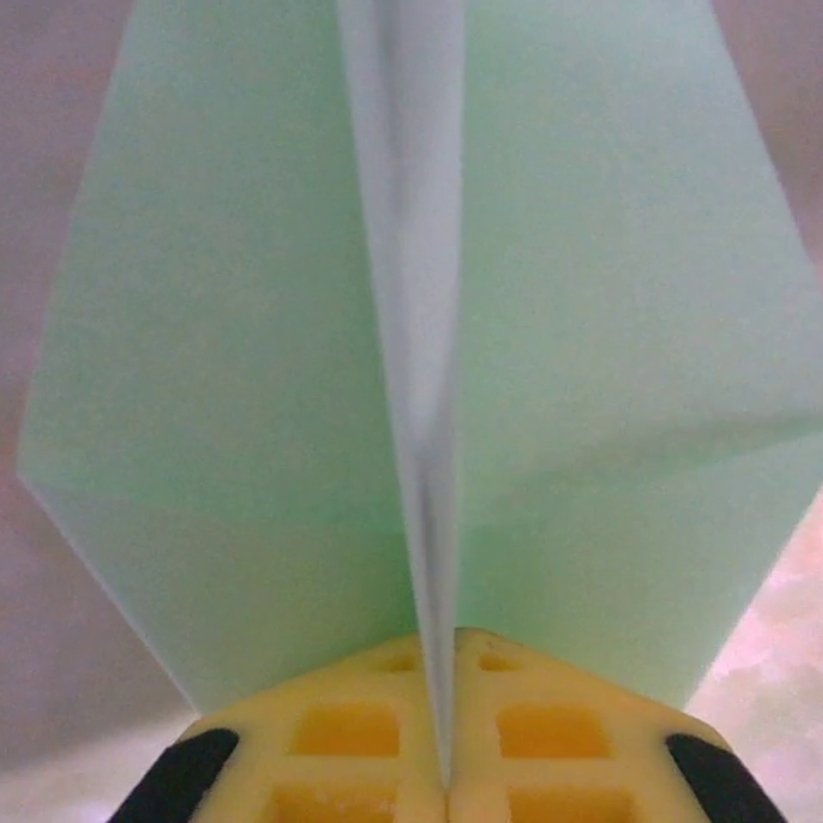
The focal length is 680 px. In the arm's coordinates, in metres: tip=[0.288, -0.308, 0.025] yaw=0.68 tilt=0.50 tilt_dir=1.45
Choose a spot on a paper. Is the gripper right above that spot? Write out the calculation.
Paper: pixel (438, 299)
Where the gripper would land: (448, 621)
Gap right in the image ≈ 0.000 m
Gap up in the image ≈ 0.045 m
Image right, in the arm's axes = (cos(yaw), sin(yaw)) = (cos(0.68), sin(0.68)) = (0.778, 0.629)
Image up, in the arm's axes = (-sin(yaw), cos(yaw)) = (-0.629, 0.778)
Move = gap right * image right + gap up * image up = 0.000 * (0.778, 0.629) + 0.045 * (-0.629, 0.778) = (-0.028, 0.035) m
Goal = tip + move = (0.288, -0.308) + (-0.028, 0.035) = (0.260, -0.273) m
Distance to move = sqrt((-0.028)^2 + 0.035^2) = 0.045 m
Lined up (within 0.02 m)? 0.045 >= 0.02, so no
